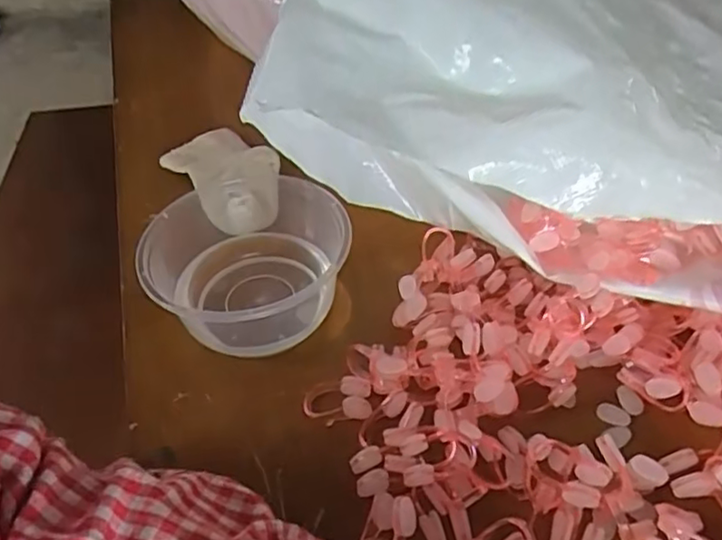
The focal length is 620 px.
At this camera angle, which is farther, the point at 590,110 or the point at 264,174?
the point at 264,174

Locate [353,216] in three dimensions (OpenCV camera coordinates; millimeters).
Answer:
(-5, -35, 402)

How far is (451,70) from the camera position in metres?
0.34

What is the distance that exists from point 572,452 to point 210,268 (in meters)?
0.23

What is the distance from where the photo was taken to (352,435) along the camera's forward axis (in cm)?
33.0

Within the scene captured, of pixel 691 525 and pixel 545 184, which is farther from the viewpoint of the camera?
pixel 545 184

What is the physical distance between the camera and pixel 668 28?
0.39 metres

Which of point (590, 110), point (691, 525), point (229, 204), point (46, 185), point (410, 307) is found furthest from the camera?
point (46, 185)

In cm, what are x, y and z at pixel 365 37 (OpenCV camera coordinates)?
(0.2, -12.6, 33.8)

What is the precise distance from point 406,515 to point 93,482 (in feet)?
0.44

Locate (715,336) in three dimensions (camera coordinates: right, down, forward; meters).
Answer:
(0.192, 0.036, 0.337)

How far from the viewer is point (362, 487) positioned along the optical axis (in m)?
0.30

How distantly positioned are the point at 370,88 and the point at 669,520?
24.9 cm

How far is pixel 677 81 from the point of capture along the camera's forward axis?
13.88 inches

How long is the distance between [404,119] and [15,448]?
23.2 centimetres

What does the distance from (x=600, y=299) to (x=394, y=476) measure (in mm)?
146

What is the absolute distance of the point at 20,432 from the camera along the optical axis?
25.3cm

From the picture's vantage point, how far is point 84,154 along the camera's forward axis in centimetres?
86.7

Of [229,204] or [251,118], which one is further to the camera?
[229,204]

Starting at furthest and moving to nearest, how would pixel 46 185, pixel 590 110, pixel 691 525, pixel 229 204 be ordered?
pixel 46 185, pixel 229 204, pixel 590 110, pixel 691 525

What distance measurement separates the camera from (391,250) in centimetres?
41.2

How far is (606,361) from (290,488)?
187 mm

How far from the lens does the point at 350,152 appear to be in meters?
0.41
